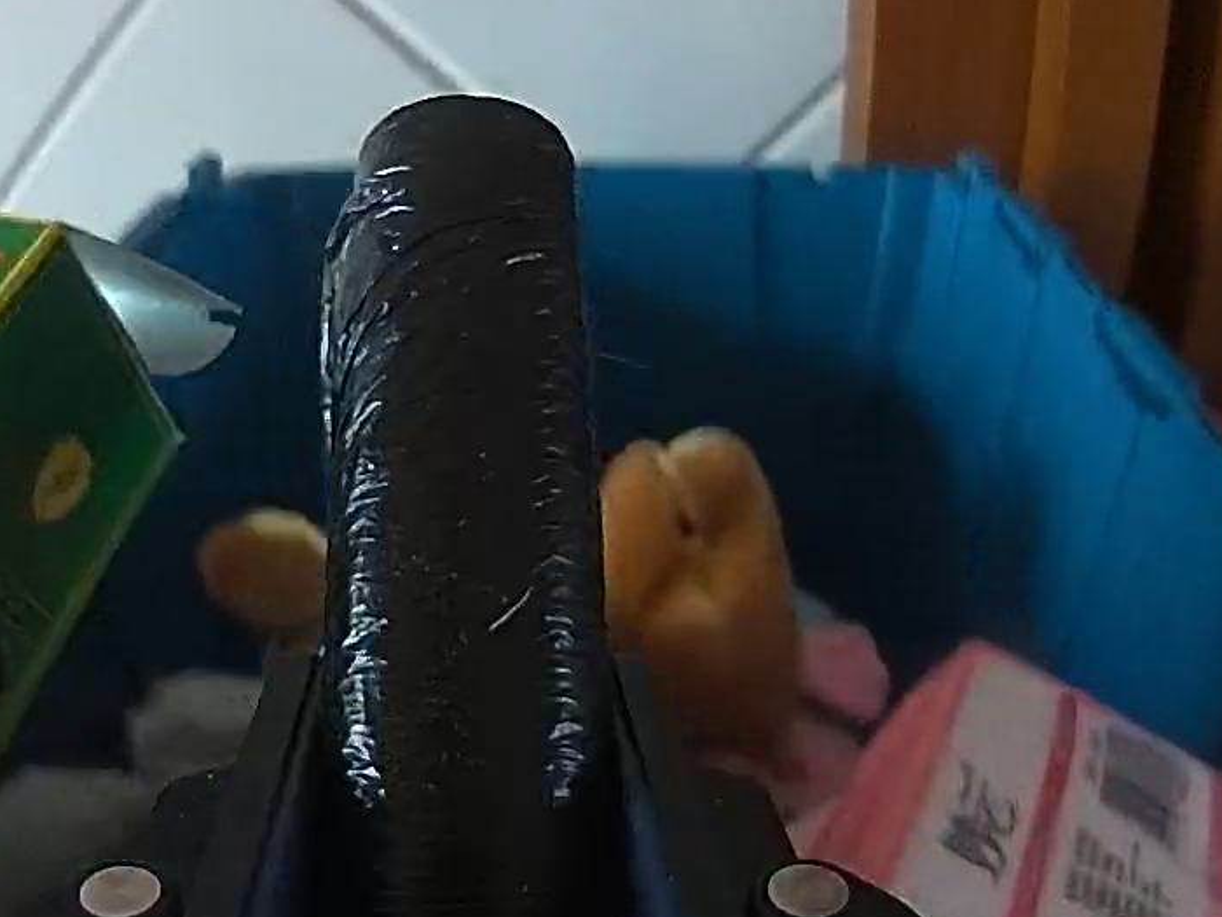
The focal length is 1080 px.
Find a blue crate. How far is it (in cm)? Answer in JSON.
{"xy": [1046, 400], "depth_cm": 36.6}
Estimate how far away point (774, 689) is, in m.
0.313
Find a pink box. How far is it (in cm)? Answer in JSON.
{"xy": [1097, 820], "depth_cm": 14.9}
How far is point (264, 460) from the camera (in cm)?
52.5
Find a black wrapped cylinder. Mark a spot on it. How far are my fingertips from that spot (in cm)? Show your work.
Where the fingertips would meet: at (468, 692), depth ≈ 12.9 cm
Black wrapped cylinder: at (459, 696), depth ≈ 10.0 cm
Forward = object depth - fingertip depth = 10.0 - 12.9 = -2.9 cm
Right of the fingertips ≈ -0.1 cm
Down from the fingertips ≈ -0.8 cm
Total distance = √(forward² + right² + down²) = √((-2.9)² + (-0.1)² + (-0.8)²) = 3.0 cm
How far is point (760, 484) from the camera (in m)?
0.335
